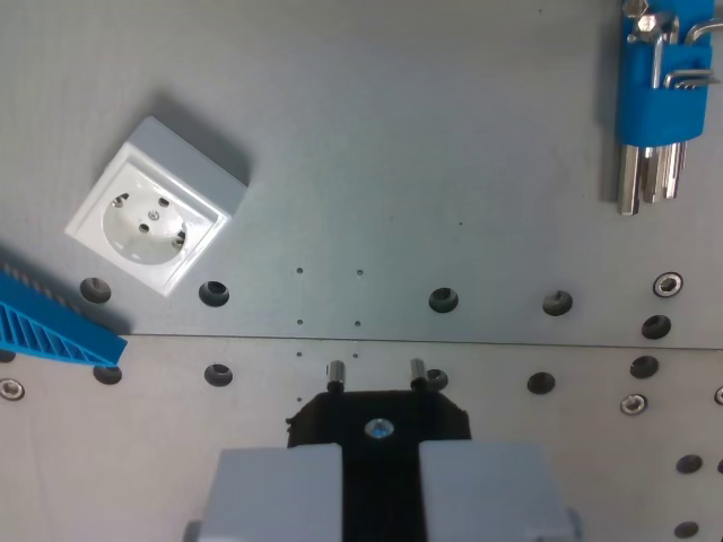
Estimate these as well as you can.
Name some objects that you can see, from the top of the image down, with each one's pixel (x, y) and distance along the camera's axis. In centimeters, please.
blue hex key set: [667, 75]; 34.1 cm
blue plastic part: [647, 116]; 34.9 cm
white power socket: [159, 203]; 35.5 cm
blue plastic part: [32, 323]; 38.9 cm

